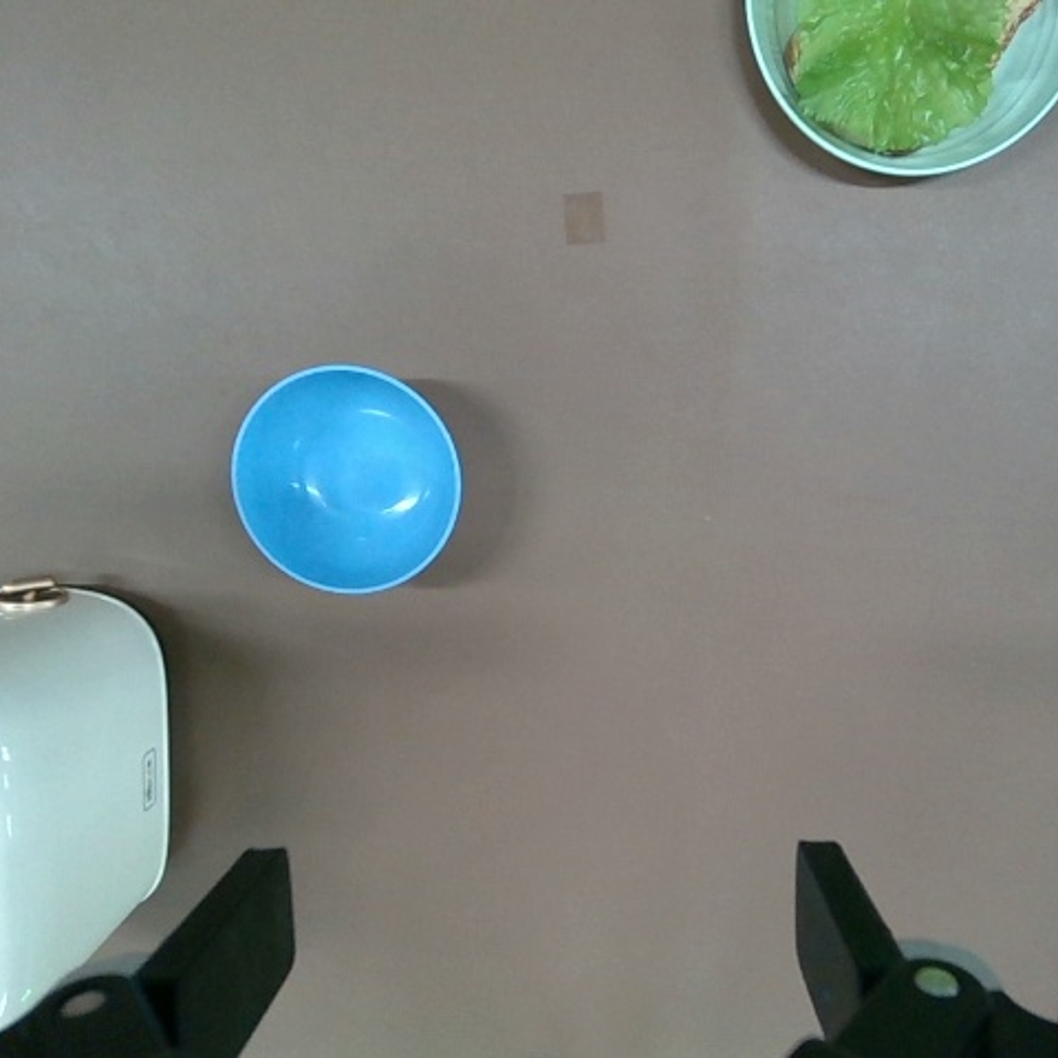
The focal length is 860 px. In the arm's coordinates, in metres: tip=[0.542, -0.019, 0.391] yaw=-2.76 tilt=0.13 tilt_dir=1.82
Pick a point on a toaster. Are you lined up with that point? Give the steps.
Toaster: pixel (29, 695)
Going straight down, the gripper lands at: (596, 502)
Error right in the image ≈ -0.301 m
Error up in the image ≈ -0.078 m
Image right, in the arm's axes = (cos(yaw), sin(yaw)) = (cos(-2.76), sin(-2.76)) = (-0.928, -0.372)
Image up, in the arm's axes = (-sin(yaw), cos(yaw)) = (0.372, -0.928)
Move = error right * image right + error up * image up = -0.301 * (-0.928, -0.372) + (-0.078) * (0.372, -0.928) = (0.250, 0.184) m
Target = tip + move = (0.542, -0.019) + (0.250, 0.184) = (0.792, 0.165) m
Length of the move = sqrt(0.250^2 + 0.184^2) = 0.310 m
Lined up (within 0.02 m)? 0.310 >= 0.02, so no
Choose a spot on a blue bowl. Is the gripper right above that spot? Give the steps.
Blue bowl: pixel (347, 474)
Going straight down, the gripper lands at: (596, 502)
Error right in the image ≈ -0.159 m
Error up in the image ≈ 0.021 m
Image right, in the arm's axes = (cos(yaw), sin(yaw)) = (cos(-2.76), sin(-2.76)) = (-0.928, -0.372)
Image up, in the arm's axes = (-sin(yaw), cos(yaw)) = (0.372, -0.928)
Move = error right * image right + error up * image up = -0.159 * (-0.928, -0.372) + 0.021 * (0.372, -0.928) = (0.155, 0.040) m
Target = tip + move = (0.542, -0.019) + (0.155, 0.040) = (0.697, 0.021) m
Length of the move = sqrt(0.155^2 + 0.040^2) = 0.160 m
Lined up (within 0.02 m)? 0.160 >= 0.02, so no
